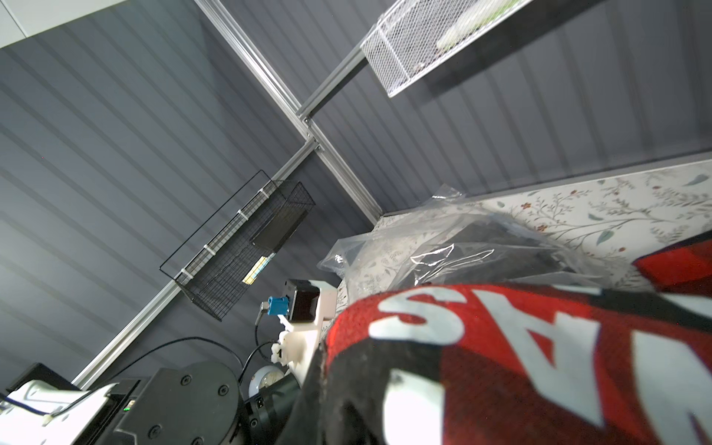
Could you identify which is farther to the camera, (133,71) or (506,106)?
(133,71)

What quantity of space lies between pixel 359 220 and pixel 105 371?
778mm

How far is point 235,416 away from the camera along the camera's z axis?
0.144 m

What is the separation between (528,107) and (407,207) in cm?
46.8

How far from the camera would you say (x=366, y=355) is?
0.067 metres

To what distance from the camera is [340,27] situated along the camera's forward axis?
0.590 meters

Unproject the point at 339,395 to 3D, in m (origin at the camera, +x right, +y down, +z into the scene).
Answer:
(-0.001, 0.042, 0.063)

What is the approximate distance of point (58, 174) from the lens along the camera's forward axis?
53.6cm

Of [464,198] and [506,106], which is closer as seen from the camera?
[506,106]

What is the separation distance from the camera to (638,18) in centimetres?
35.1

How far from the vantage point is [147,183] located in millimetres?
619

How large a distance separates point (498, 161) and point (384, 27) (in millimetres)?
396

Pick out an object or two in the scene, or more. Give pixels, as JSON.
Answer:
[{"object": "shirt", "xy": [540, 366]}]

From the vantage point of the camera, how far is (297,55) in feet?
2.348

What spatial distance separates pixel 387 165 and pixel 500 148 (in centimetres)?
32.8

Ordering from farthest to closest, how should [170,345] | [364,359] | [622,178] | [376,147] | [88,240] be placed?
[376,147], [170,345], [88,240], [622,178], [364,359]

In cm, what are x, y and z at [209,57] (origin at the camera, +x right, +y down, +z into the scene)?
(-40.0, -44.2, 73.5)

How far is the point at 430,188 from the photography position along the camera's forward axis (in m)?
0.780
